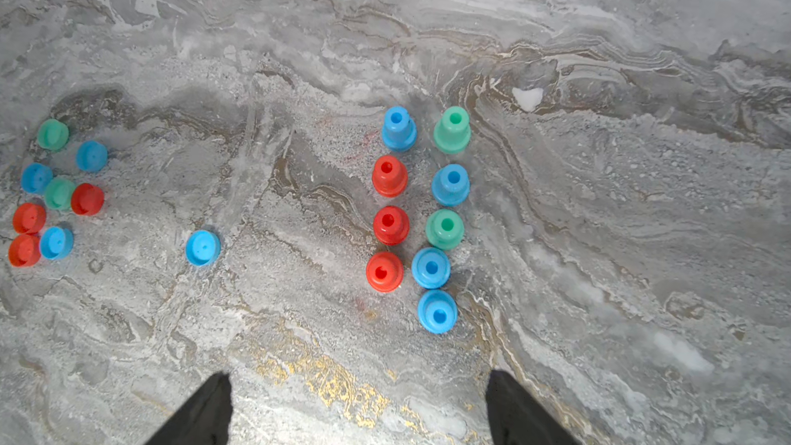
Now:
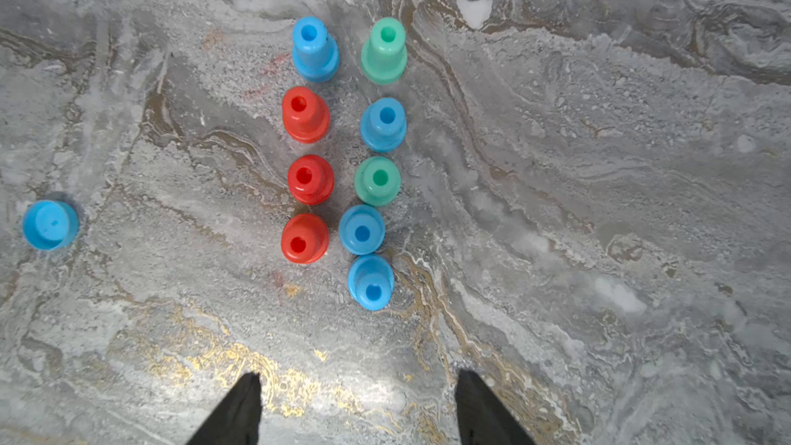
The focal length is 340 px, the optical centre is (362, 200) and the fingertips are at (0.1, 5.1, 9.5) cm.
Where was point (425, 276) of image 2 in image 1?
[485, 314]
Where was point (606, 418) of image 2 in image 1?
out of view
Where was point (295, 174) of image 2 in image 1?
[381, 219]
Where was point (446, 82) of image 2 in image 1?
[504, 153]
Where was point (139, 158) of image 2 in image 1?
[266, 204]
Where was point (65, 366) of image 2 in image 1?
[197, 357]
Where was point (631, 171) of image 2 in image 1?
[684, 233]
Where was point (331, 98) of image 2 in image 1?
[408, 163]
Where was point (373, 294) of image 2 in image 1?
[439, 319]
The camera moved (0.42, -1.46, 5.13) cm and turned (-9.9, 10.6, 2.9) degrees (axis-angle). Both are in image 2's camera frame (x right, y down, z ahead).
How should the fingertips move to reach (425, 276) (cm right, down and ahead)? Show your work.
Same point in image 1: (485, 314)
Lens distortion: small, but non-square pixels can throw off triangulation
Depth ≈ 20.0 cm
Right of the camera ≈ 3.7 cm
Down from the camera ≈ 4.2 cm
Offset = (right, down, depth) - fingertips = (3.7, 4.2, 20.0) - (0.1, 5.1, 9.5) = (3.6, -0.9, 10.5) cm
Between the fingers? no
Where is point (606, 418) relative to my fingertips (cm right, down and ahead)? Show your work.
Same point in image 1: out of view, so can't triangulate
Depth ≈ 20.1 cm
Right of the camera ≈ 14.6 cm
Down from the camera ≈ 12.1 cm
Offset = (right, down, depth) - fingertips = (14.6, 12.1, 20.1) - (0.1, 5.1, 9.5) = (14.5, 7.0, 10.6) cm
Between the fingers? no
